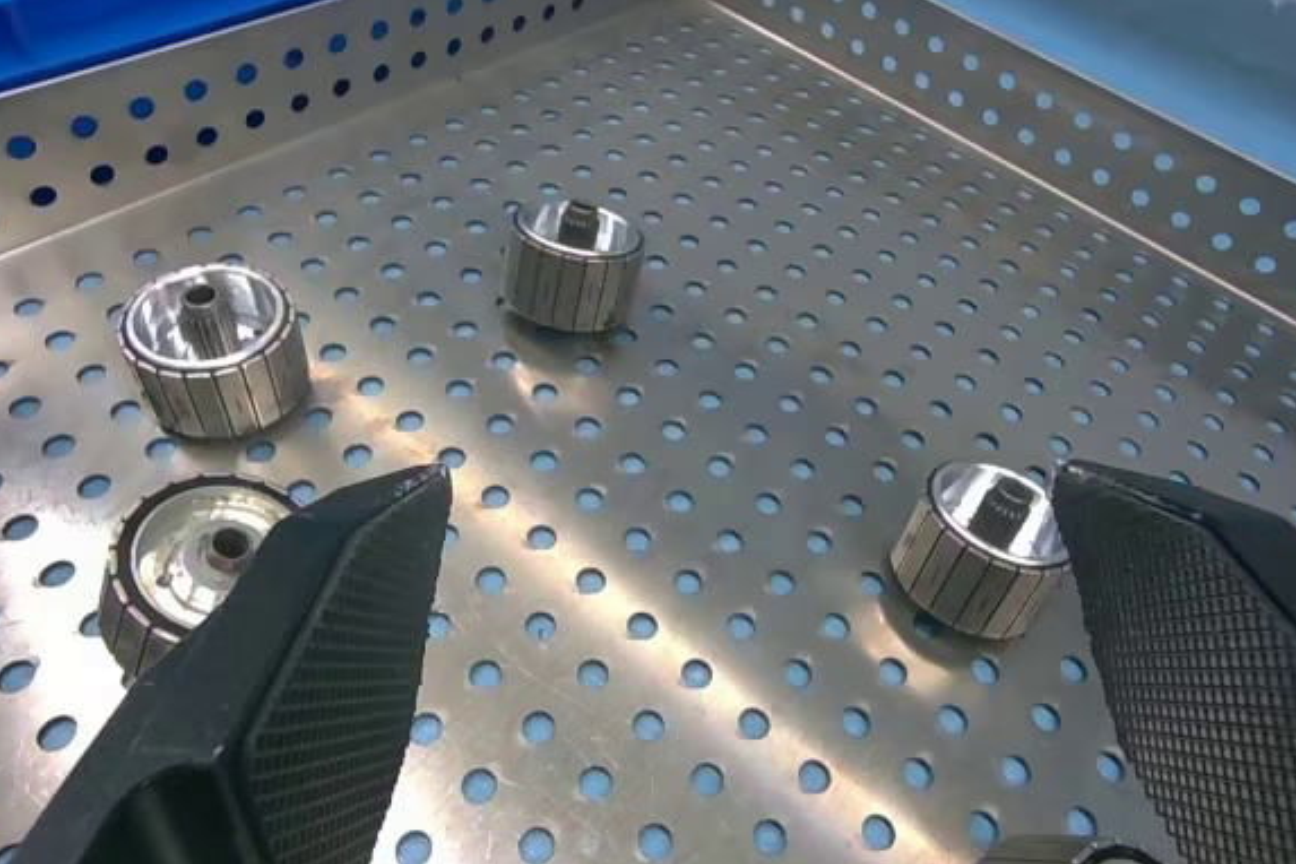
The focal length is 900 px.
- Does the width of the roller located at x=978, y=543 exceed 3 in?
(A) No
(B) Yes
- (A) No
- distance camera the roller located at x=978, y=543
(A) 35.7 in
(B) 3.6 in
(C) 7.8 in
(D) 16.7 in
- (C) 7.8 in
